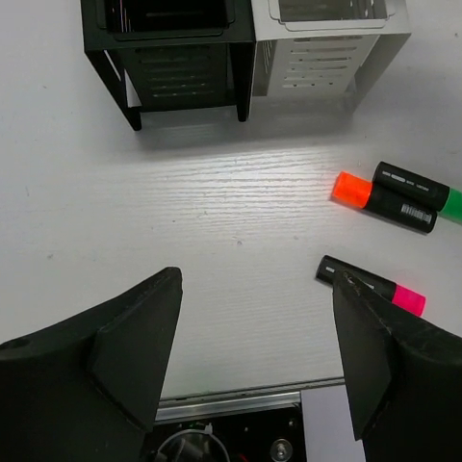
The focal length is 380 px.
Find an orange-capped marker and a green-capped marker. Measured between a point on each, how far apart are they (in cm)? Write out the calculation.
Orange-capped marker: pixel (354, 192), depth: about 35.7 cm
Green-capped marker: pixel (456, 206), depth: about 36.7 cm
Offset in the image plane: about 10.3 cm
Depth offset = 36.7 - 35.7 = 1.0 cm
Straight-line distance = sqrt(offset in the image plane^2 + depth offset^2) = sqrt(10.3^2 + 1.0^2) = 10.3 cm
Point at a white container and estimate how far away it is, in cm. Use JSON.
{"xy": [324, 48], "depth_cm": 27.6}
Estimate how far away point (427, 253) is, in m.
0.375
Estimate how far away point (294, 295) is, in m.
0.357
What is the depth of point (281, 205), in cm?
36.5
